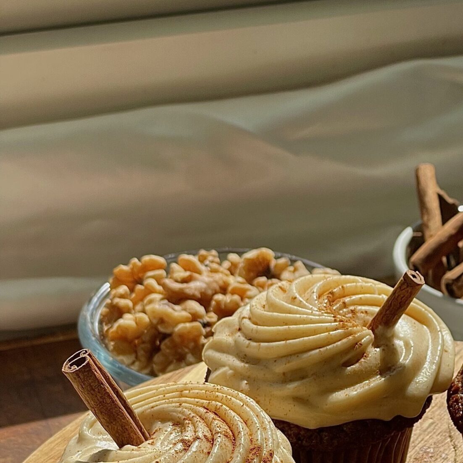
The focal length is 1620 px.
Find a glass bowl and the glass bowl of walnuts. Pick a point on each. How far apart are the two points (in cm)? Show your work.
Glass bowl: at (96, 334), depth ≈ 64.6 cm
Glass bowl of walnuts: at (173, 305), depth ≈ 64.5 cm
Offset across the image ≈ 3.3 cm
Depth offset = 64.6 - 64.5 = 0.1 cm
Straight-line distance = √(offset across the image² + depth offset²) = √(3.3² + 0.1²) = 3.3 cm
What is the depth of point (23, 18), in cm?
70.2
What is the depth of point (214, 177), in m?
0.741
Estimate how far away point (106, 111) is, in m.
0.733
